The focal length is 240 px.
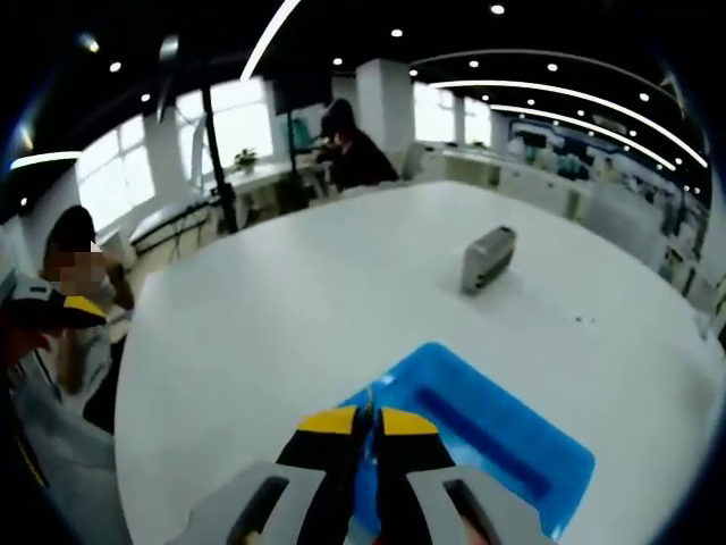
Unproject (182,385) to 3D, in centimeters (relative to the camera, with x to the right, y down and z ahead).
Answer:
(-20.9, 11.1, 19.8)

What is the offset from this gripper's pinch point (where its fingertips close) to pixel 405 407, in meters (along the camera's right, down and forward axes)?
(0.029, 0.037, 0.057)

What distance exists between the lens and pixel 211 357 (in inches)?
9.26

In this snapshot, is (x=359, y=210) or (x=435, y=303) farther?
(x=359, y=210)

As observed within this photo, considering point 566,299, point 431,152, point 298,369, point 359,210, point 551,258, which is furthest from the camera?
point 431,152

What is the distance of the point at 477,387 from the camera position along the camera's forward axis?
147 mm

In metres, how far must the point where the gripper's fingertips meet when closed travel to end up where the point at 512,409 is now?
0.097

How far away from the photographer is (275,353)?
0.241m

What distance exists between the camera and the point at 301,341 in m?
0.255

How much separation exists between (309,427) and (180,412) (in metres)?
0.210

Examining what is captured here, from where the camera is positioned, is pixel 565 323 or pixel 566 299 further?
pixel 566 299

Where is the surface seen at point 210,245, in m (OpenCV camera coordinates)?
(-0.403, -0.109, 0.522)

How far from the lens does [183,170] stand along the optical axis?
8.401 ft

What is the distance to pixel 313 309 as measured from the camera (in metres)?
0.298

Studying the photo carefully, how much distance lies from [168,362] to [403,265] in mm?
372

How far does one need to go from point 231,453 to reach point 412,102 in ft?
13.165

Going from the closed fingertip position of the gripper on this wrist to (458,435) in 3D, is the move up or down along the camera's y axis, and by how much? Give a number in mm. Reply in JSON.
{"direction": "down", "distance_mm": 55}

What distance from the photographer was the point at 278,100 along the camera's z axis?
4.000 ft

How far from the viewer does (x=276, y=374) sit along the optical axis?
0.720 ft

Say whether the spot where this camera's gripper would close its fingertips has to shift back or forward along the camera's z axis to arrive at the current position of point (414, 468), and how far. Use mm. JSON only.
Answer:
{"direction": "back", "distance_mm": 71}

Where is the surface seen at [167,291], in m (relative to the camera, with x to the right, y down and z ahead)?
(-0.397, 0.006, 0.360)

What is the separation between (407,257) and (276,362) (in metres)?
0.263

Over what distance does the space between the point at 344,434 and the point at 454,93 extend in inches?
224.27

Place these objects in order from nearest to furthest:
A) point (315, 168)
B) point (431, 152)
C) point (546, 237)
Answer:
point (546, 237), point (315, 168), point (431, 152)

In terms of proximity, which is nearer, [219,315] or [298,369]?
[298,369]

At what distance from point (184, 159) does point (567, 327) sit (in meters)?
4.281

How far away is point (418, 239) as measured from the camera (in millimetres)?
450
